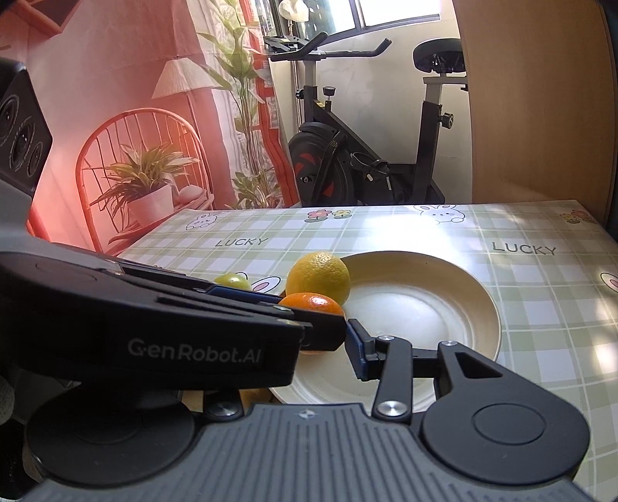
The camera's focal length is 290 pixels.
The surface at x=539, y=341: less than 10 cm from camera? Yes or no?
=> No
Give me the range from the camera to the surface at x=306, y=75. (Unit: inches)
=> Looks like 41.7 in.
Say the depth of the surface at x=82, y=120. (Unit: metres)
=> 0.505 m, roughly.
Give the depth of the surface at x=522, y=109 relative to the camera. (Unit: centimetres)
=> Somewhere near 35.3 cm.
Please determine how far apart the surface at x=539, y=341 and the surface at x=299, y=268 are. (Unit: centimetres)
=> Estimated: 21.7 cm.
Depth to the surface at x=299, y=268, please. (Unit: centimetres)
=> Maybe 24.3 cm.
